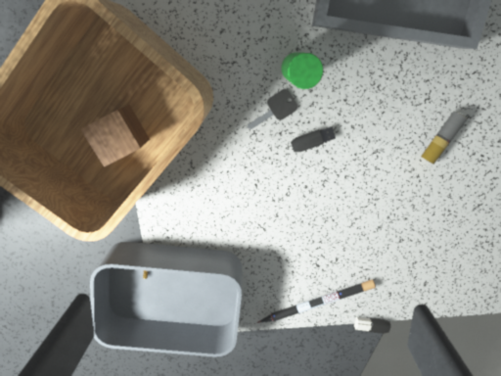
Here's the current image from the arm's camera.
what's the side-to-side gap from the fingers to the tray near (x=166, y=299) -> Left: 96 mm.
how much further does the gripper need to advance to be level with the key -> 269 mm.
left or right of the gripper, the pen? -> Right.
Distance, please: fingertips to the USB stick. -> 267 mm.
